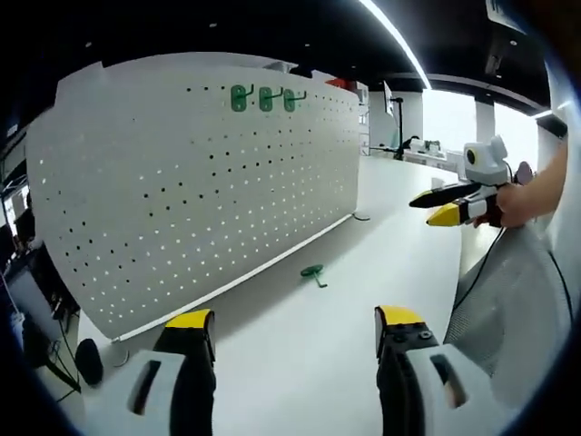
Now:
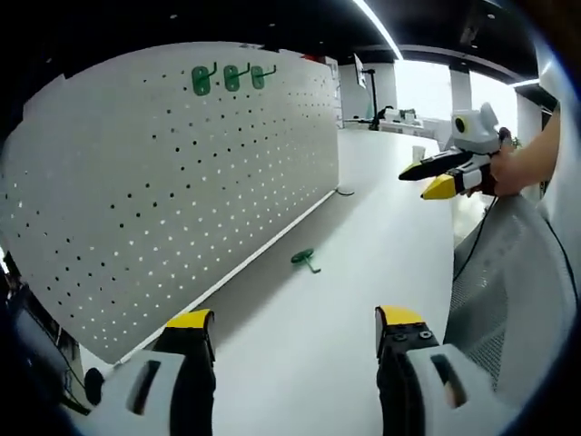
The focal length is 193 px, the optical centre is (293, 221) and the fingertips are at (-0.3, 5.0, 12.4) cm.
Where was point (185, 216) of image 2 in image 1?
[210, 217]
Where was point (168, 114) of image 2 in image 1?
[206, 124]
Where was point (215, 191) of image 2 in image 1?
[240, 199]
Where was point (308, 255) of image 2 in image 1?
[317, 270]
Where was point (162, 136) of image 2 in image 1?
[198, 143]
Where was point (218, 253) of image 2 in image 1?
[234, 257]
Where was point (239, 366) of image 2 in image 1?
[239, 365]
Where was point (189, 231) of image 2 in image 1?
[211, 231]
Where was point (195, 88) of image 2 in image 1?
[233, 104]
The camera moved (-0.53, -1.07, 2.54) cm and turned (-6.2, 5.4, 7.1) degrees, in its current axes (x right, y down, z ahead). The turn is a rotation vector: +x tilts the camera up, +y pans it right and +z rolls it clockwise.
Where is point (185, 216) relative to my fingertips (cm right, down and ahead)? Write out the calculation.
Same point in image 1: (210, 217)
Lens distortion: too large to triangulate
Estimated depth ≈ 23.1 cm
Right of the camera ≈ -14.5 cm
Down from the camera ≈ -0.7 cm
Offset = (right, down, depth) − fingertips = (-14.5, -0.7, 23.1) − (-0.3, 5.0, 12.4) = (-14.2, -5.7, 10.7) cm
If I closed now, would that point be between the fingertips? no
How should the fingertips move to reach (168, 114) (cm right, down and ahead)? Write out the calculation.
Same point in image 1: (206, 124)
Lens distortion: too large to triangulate
Estimated depth ≈ 16.8 cm
Right of the camera ≈ -15.0 cm
Down from the camera ≈ -12.8 cm
Offset = (right, down, depth) − fingertips = (-15.0, -12.8, 16.8) − (-0.3, 5.0, 12.4) = (-14.7, -17.8, 4.4) cm
If I closed now, would that point be between the fingertips? no
